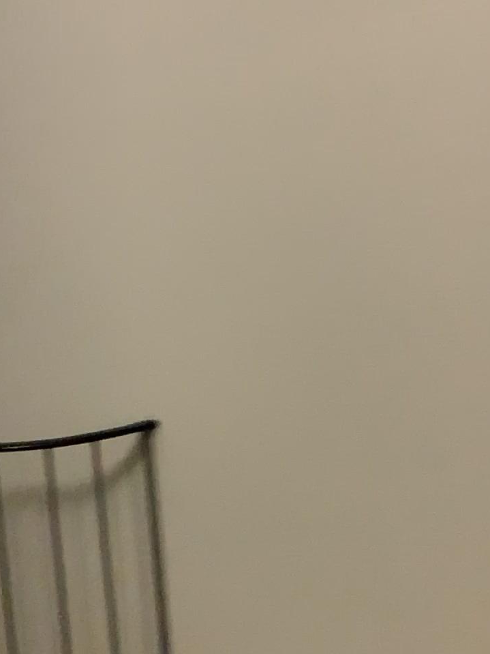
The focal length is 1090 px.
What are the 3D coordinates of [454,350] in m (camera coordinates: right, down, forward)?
(0.40, 0.04, 2.07)

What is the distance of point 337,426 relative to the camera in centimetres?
229

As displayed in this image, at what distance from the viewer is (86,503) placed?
2943 millimetres

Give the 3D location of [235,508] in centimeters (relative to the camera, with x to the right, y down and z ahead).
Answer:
(-2, 42, 252)

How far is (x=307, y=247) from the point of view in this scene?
7.45ft

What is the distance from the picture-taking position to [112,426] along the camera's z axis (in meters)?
2.75

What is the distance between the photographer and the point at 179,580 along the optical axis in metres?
2.69

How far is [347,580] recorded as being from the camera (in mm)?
2324

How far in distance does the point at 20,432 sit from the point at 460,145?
1600mm

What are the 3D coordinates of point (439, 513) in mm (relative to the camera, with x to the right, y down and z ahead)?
(384, 369, 2144)

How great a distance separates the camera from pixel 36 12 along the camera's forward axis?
2.74 m

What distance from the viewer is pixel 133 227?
2.62 metres

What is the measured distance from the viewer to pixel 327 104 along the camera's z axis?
2.18 meters
